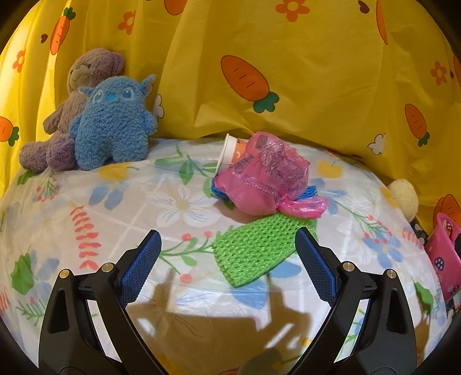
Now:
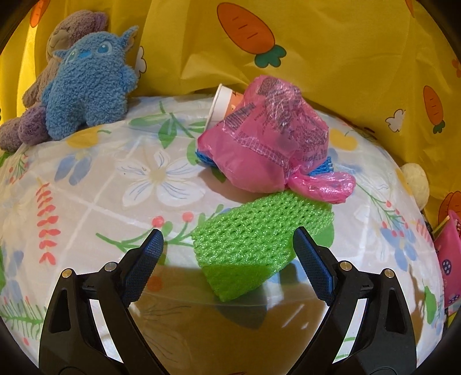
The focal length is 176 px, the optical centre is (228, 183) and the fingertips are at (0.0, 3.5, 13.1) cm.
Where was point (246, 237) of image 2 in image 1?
[250, 243]
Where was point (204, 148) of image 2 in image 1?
[219, 185]
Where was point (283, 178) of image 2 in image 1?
[274, 204]
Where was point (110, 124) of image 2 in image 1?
[137, 162]
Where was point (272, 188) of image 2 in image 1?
[267, 211]
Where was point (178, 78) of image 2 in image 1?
[191, 125]
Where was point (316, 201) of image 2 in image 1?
[299, 218]
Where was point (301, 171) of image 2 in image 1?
[288, 198]
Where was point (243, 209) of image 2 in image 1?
[248, 226]
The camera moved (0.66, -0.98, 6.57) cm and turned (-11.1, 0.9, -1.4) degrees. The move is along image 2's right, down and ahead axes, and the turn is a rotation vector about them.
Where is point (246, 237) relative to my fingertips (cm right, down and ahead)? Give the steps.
In image 1: (250, 243)
Lens distortion: small
With the camera's turn undone = (250, 243) rotated by (11.1, -0.9, 1.4) degrees = (245, 207)
Shift in y = 207 - 237 = -30 px
Pixels from centre = 207 - 183 = 24 px
Depth = (focal length × move down - pixels from centre × move ahead) / shift = (176 × (-0.98) - 24 × 6.57) / (-30) = (-172.48 - 157.68) / (-30) = -330.16 / (-30) = 11.0 cm
Right of the camera = (x - centre x) × depth / focal length = (246 - 228) × 11.0 / 176 = 1.1 cm
Down from the camera = (y - centre y) × depth / focal length = (237 - 183) × 11.0 / 176 = 3.4 cm
Offset = (right, down, depth) - fingertips = (1.1, 3.4, 11.0) - (0.0, 3.5, 13.1) = (1.1, -0.1, -2.1) cm
Would closing now pinch that exact spot? yes
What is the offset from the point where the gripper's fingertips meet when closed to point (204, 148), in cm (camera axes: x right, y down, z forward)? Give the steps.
In image 1: (219, 185)
Lens distortion: too large to triangulate
Depth ≈ 14.2 cm
Right of the camera = (x - centre x) × depth / focal length = (204 - 228) × 14.2 / 176 = -1.9 cm
Down from the camera = (y - centre y) × depth / focal length = (148 - 183) × 14.2 / 176 = -2.8 cm
Offset = (right, down, depth) - fingertips = (-1.9, -2.8, 14.2) - (0.0, 3.5, 13.1) = (-1.9, -6.3, 1.1) cm
Would closing now pinch that exact spot? no
